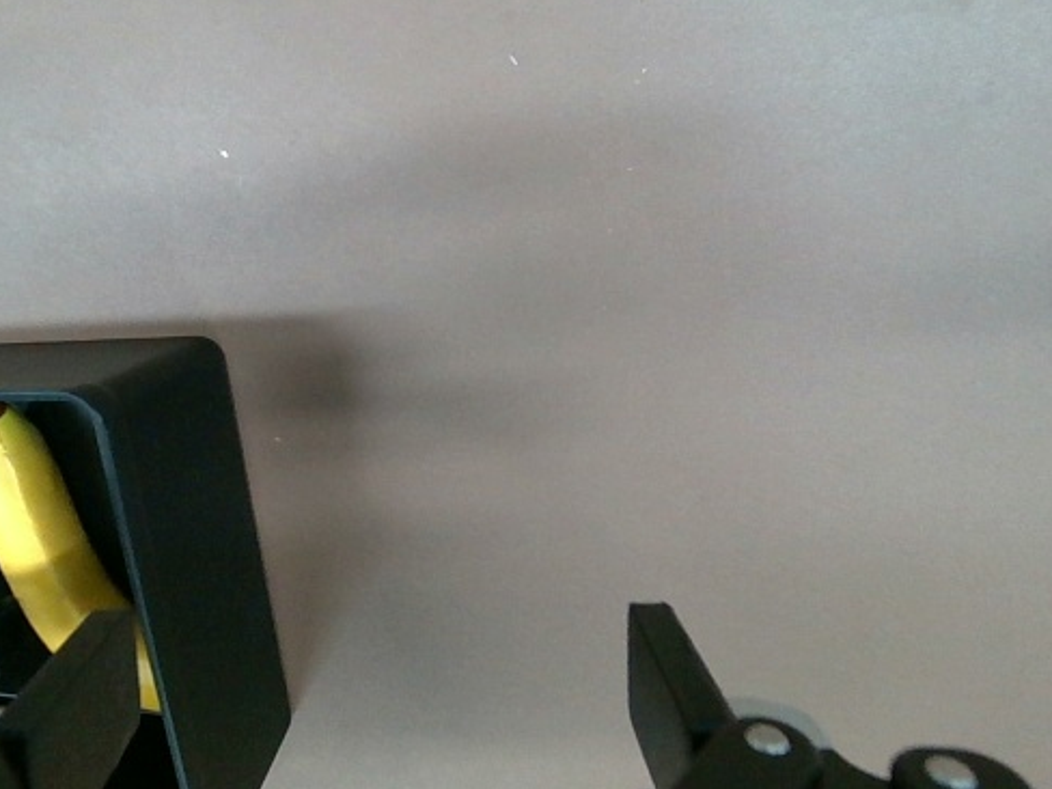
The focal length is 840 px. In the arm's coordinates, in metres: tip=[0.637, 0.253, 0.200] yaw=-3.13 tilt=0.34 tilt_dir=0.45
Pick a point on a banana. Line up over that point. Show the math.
Banana: at (57, 578)
Going straight down, the gripper lands at: (554, 341)
Gap right in the image ≈ -0.240 m
Gap up in the image ≈ -0.129 m
Image right, in the arm's axes = (cos(yaw), sin(yaw)) = (cos(-3.13), sin(-3.13)) = (-1.000, -0.012)
Image up, in the arm's axes = (-sin(yaw), cos(yaw)) = (0.012, -1.000)
Move = gap right × image right + gap up × image up = -0.240 × (-1.000, -0.012) + (-0.129) × (0.012, -1.000) = (0.238, 0.132) m
New position = tip + move = (0.637, 0.253) + (0.238, 0.132) = (0.875, 0.385) m
Length of the move = √(0.238² + 0.132²) = 0.272 m
Lined up before moving (within 0.02 m)? 0.272 ≥ 0.02, so no
